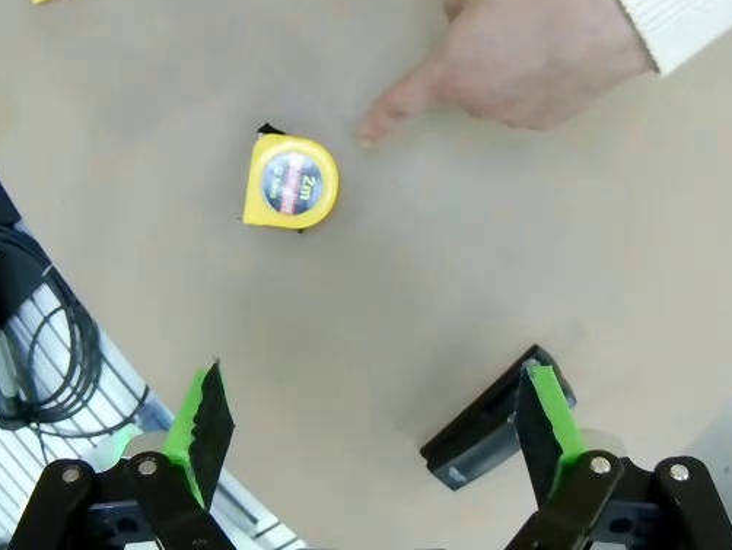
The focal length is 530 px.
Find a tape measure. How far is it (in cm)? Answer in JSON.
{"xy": [295, 174], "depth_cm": 32.8}
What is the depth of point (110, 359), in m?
0.49
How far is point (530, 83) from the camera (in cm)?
23.2
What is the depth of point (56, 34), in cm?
33.0
